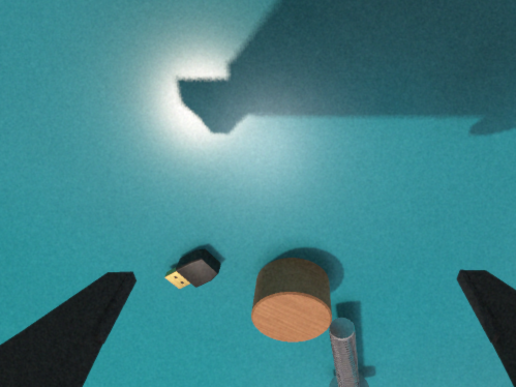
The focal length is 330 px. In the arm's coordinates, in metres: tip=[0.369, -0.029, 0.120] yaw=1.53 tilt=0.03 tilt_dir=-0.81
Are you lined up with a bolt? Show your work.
Bolt: at (346, 373)
Going straight down, the gripper lands at: (298, 171)
Error right in the image: about 0.033 m
Error up in the image: about -0.137 m
Image right, in the arm's axes = (cos(yaw), sin(yaw)) = (cos(1.53), sin(1.53)) = (0.041, 0.999)
Image up, in the arm's axes = (-sin(yaw), cos(yaw)) = (-0.999, 0.041)
Move = error right * image right + error up * image up = 0.033 * (0.041, 0.999) + (-0.137) * (-0.999, 0.041) = (0.138, 0.027) m
Goal = tip + move = (0.369, -0.029) + (0.138, 0.027) = (0.507, -0.002) m
Length of the move = sqrt(0.138^2 + 0.027^2) = 0.141 m
Lined up (within 0.02 m)? 0.141 >= 0.02, so no
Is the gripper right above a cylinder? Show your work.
Cylinder: at (292, 300)
Going straight down, the gripper lands at: (298, 171)
Error right in the image: about -0.003 m
Error up in the image: about -0.060 m
Image right, in the arm's axes = (cos(yaw), sin(yaw)) = (cos(1.53), sin(1.53)) = (0.041, 0.999)
Image up, in the arm's axes = (-sin(yaw), cos(yaw)) = (-0.999, 0.041)
Move = error right * image right + error up * image up = -0.003 * (0.041, 0.999) + (-0.060) * (-0.999, 0.041) = (0.060, -0.005) m
Goal = tip + move = (0.369, -0.029) + (0.060, -0.005) = (0.429, -0.034) m
Length of the move = sqrt(0.060^2 + (-0.005)^2) = 0.060 m
Lined up (within 0.02 m)? 0.060 >= 0.02, so no
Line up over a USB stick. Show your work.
USB stick: at (194, 269)
Going straight down, the gripper lands at: (298, 171)
Error right in the image: about -0.056 m
Error up in the image: about -0.055 m
Image right, in the arm's axes = (cos(yaw), sin(yaw)) = (cos(1.53), sin(1.53)) = (0.041, 0.999)
Image up, in the arm's axes = (-sin(yaw), cos(yaw)) = (-0.999, 0.041)
Move = error right * image right + error up * image up = -0.056 * (0.041, 0.999) + (-0.055) * (-0.999, 0.041) = (0.053, -0.058) m
Goal = tip + move = (0.369, -0.029) + (0.053, -0.058) = (0.422, -0.087) m
Length of the move = sqrt(0.053^2 + (-0.058)^2) = 0.079 m
Lined up already (within 0.02 m)? 0.079 >= 0.02, so no
